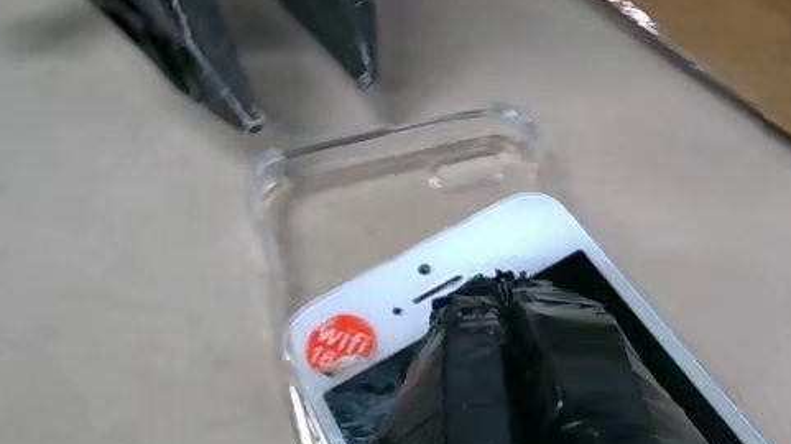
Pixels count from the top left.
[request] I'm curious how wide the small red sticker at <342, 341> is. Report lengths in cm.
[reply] 1.1 centimetres
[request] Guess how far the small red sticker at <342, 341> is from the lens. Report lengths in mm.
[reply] 103 millimetres
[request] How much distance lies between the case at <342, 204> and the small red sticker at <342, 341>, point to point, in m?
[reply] 0.032 metres
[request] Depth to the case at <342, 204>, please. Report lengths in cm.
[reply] 12.5 centimetres
